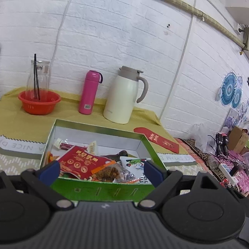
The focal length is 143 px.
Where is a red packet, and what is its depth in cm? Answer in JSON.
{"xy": [81, 160], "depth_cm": 31.4}
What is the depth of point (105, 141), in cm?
43.8
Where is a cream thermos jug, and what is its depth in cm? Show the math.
Location: (124, 96)
Edge pixels: (112, 122), (138, 70)
Apparent span = √((138 - 112)² + (122 - 70)²) = 58 px
Physical span ≈ 26.5 cm
Depth = focal length · physical span / apparent span = 143 · 26.5 / 58 = 65.3 cm
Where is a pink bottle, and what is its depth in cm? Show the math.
Location: (89, 92)
Edge pixels: (82, 113), (96, 71)
Apparent span = √((96 - 82)² + (113 - 71)²) = 44 px
Physical span ≈ 20.1 cm
Depth = focal length · physical span / apparent span = 143 · 20.1 / 44 = 65.3 cm
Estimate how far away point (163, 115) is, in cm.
84.0
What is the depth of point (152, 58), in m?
0.662
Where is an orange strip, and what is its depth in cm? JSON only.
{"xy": [103, 166], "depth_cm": 29.7}
